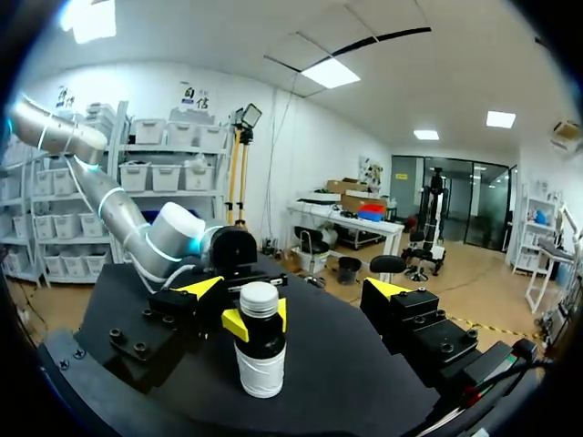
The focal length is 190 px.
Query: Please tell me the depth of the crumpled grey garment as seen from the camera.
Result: Not visible.
Query: Roughly how far is the bottle at (260, 354) from the surface at (363, 113) in the actual scene?
Result: 3.67 m.
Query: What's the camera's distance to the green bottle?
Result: No green bottle in view.
